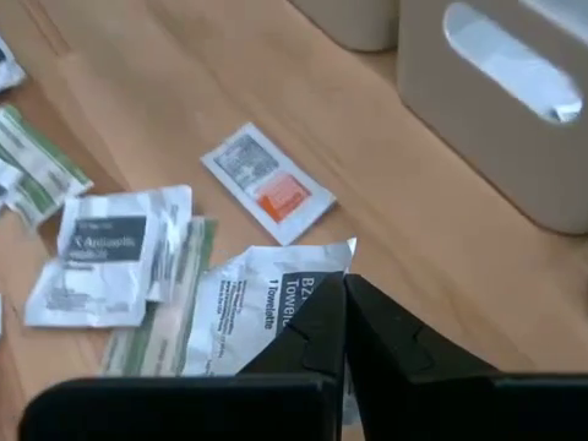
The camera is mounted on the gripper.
the spot at pixel (15, 343) depth ... 16 centimetres
camera-to-spot at pixel (153, 321) distance ... 16 centimetres
farther one between the spot at pixel (201, 135) and the spot at pixel (243, 23) ... The spot at pixel (243, 23)
the spot at pixel (464, 156) camera range ... 18 centimetres
measured distance the spot at pixel (201, 135) to the spot at pixel (464, 156) ... 13 centimetres
the spot at pixel (319, 240) camera depth ... 17 centimetres
the spot at pixel (11, 237) camera distance ... 18 centimetres
